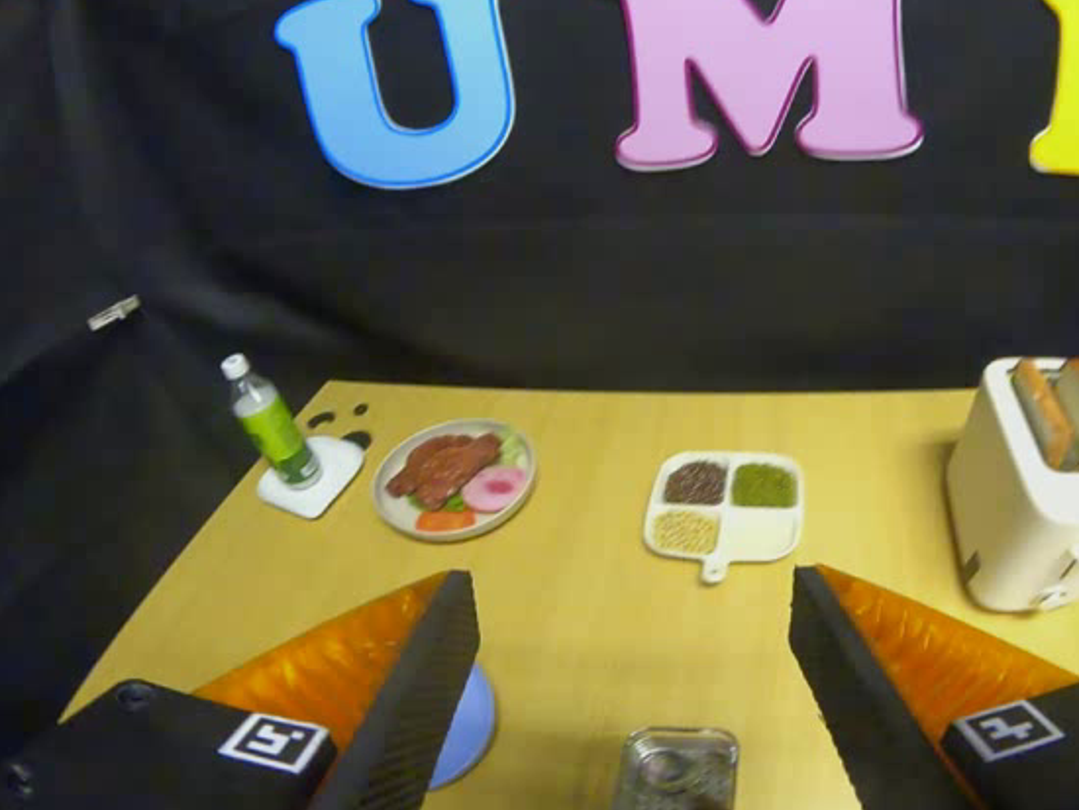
What depth does the camera see the white divided dish at [754, 530] at in cm? Roughly is fine. Return JSON.
Answer: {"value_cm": 61}
Which one is farther, camera-wise: the green bottle or the blue plate? Return JSON.
Answer: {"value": "green bottle"}
Set the gripper width for the white divided dish at [754, 530]: how wide is it in cm? Roughly is fine. Return JSON.
Answer: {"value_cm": 16}
Please tell me the depth of the white appliance as seen from the camera. [cm] Roughly is fine. Return JSON.
Answer: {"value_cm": 39}
